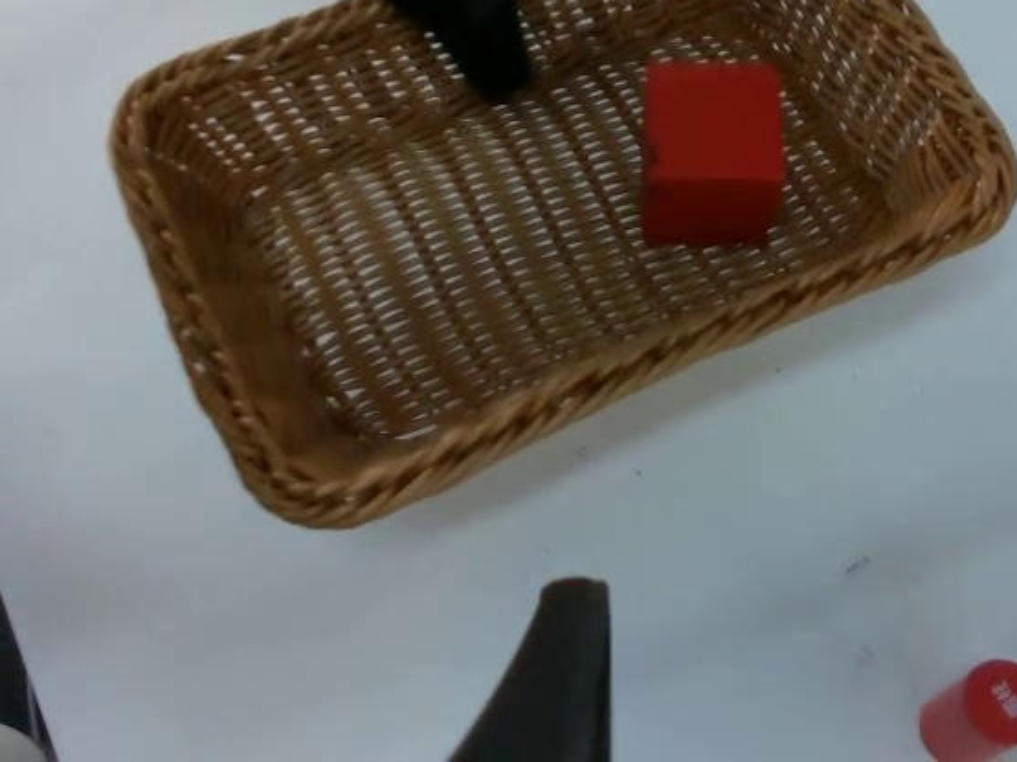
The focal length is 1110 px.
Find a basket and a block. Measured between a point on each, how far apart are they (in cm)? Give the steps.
Basket: pixel (408, 276), depth ≈ 52.8 cm
Block: pixel (715, 175), depth ≈ 49.2 cm
Difference in the image plane ≈ 14.7 cm
Depth difference = 52.8 − 49.2 = 3.6 cm
Distance = √(difference in the image plane² + depth difference²) = √(14.7² + 3.6²) = 15.1 cm
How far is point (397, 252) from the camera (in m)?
0.54
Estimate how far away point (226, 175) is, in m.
0.53
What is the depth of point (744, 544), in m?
0.48
